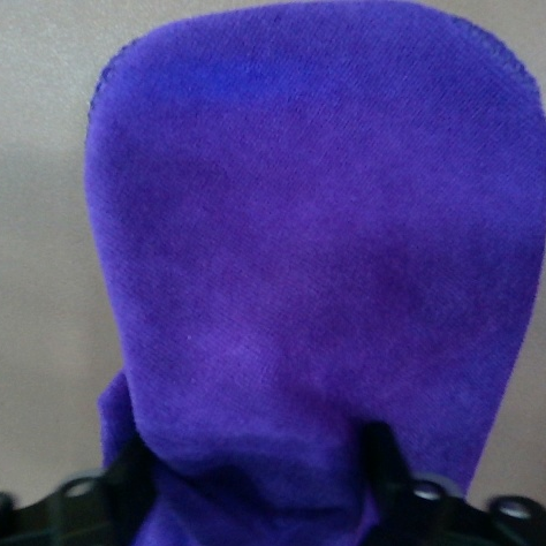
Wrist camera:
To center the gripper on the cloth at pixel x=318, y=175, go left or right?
right
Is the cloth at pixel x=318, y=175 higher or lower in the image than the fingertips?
higher
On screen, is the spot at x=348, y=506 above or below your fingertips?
below
